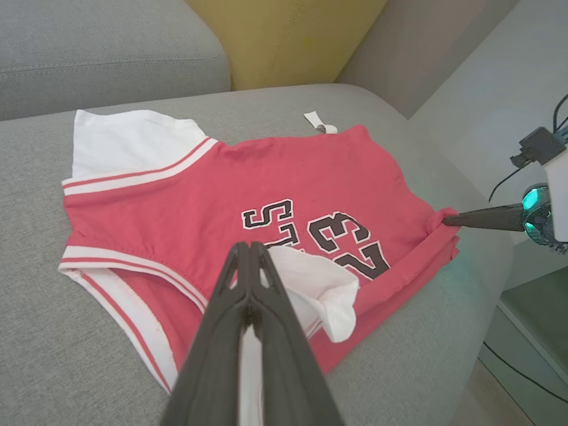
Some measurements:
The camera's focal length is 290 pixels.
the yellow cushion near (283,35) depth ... 574 millimeters
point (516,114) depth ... 846 millimeters
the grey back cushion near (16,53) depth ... 322 millimeters
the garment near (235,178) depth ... 304 millimeters
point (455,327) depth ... 367 millimeters
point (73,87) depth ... 375 millimeters
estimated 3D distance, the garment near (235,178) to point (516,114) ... 898 millimeters
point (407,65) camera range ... 744 millimeters
